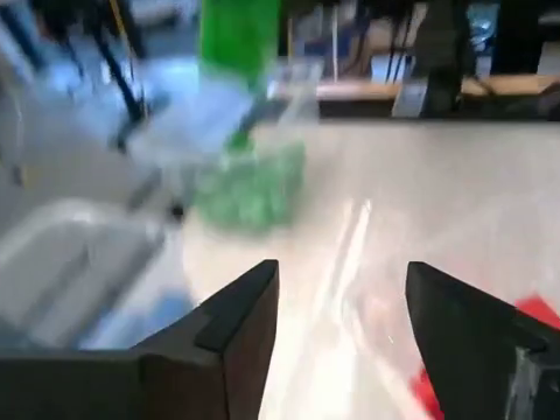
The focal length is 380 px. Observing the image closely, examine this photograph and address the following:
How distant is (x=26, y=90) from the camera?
14.198ft

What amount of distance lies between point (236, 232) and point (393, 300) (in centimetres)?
24.6

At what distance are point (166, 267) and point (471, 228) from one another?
14.34 inches

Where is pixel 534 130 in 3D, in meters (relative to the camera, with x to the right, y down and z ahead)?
(0.405, -0.127, 0.576)

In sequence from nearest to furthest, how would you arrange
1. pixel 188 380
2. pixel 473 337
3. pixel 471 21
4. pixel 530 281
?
pixel 188 380, pixel 473 337, pixel 530 281, pixel 471 21

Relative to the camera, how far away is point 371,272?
446mm

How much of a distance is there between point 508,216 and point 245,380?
0.487m

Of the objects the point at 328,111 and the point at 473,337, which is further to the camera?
the point at 328,111

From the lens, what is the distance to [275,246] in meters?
0.516

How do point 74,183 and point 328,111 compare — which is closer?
point 328,111

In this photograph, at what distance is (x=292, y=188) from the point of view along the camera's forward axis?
0.552m

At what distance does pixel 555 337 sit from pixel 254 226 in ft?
1.535

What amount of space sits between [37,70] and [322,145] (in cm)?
462.6

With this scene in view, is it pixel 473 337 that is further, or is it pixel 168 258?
pixel 168 258

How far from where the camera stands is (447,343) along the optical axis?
0.078m

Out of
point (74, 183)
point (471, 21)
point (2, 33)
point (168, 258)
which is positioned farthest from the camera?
point (2, 33)

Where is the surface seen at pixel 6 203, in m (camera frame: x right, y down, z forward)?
(-1.789, -0.042, 2.542)

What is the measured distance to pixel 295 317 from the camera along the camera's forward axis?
42.4 cm

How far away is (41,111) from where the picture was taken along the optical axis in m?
3.776

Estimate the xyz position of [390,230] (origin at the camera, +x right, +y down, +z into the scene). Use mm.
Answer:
(145, 27, 489)

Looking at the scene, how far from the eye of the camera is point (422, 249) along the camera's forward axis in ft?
1.488

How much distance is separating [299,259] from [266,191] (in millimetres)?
99

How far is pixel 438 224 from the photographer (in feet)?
1.563
